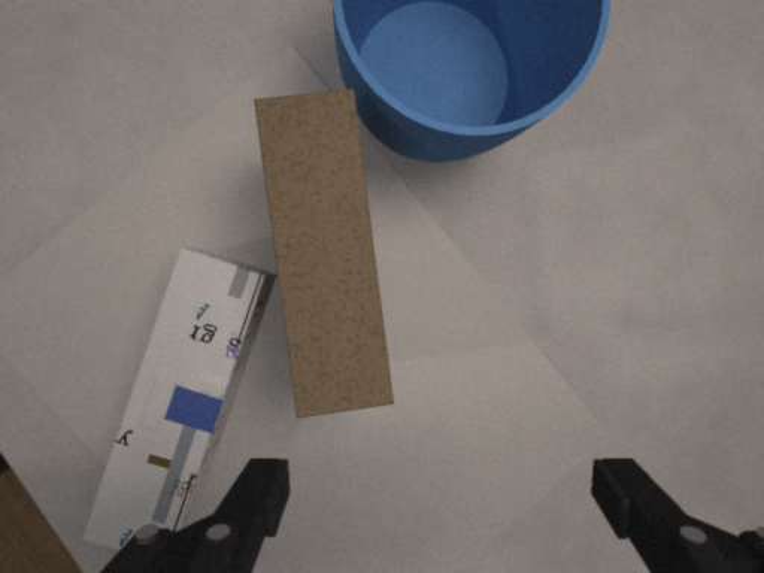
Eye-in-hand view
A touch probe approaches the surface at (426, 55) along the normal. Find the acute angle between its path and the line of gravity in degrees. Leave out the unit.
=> 0
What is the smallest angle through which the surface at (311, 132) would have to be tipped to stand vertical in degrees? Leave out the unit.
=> 90
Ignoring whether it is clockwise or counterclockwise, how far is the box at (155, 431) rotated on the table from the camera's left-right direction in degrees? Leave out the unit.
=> 71
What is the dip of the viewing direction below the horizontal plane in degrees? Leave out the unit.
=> 85
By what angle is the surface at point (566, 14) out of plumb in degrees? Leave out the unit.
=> 2
